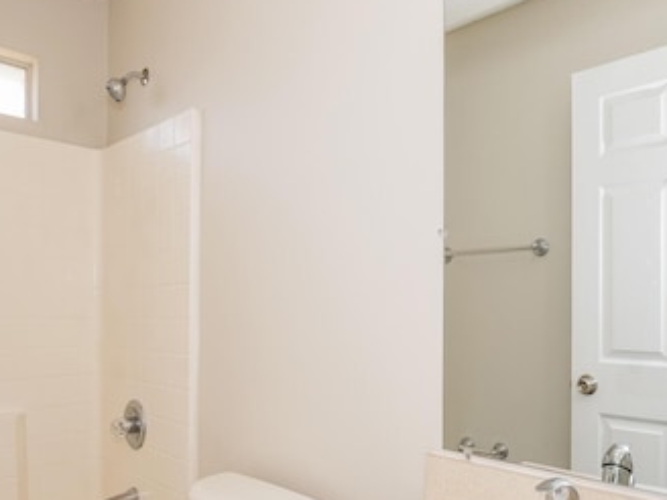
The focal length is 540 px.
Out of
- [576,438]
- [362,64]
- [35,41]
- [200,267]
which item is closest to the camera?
[576,438]

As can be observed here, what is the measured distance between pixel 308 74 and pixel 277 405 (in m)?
0.94

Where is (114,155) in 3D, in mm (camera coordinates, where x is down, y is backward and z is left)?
(-408, -2250, 958)

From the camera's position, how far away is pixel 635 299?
111cm

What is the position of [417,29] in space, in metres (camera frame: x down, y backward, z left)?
(-0.50, -1.37, -0.17)

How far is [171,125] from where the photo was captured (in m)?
1.96

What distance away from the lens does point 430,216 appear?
131 cm

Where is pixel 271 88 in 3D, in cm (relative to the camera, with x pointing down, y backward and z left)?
(-48, -167, 20)

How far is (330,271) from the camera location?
1.47 meters

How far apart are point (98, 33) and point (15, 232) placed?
3.34 ft

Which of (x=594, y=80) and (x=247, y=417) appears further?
(x=247, y=417)

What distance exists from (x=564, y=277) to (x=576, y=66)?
1.38 ft

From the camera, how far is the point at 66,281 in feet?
7.06

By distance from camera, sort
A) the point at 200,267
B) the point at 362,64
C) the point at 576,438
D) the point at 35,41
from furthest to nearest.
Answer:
the point at 35,41
the point at 200,267
the point at 362,64
the point at 576,438

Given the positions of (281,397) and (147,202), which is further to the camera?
(147,202)

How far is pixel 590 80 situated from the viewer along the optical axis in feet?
4.00

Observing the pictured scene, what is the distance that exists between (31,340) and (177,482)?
2.83ft

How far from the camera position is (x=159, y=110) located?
6.87ft

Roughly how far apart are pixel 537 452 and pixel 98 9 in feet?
8.06

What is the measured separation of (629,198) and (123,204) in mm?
1750

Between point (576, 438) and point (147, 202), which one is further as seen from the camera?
point (147, 202)

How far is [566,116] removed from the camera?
49.4 inches

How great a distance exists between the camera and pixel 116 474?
6.72 ft
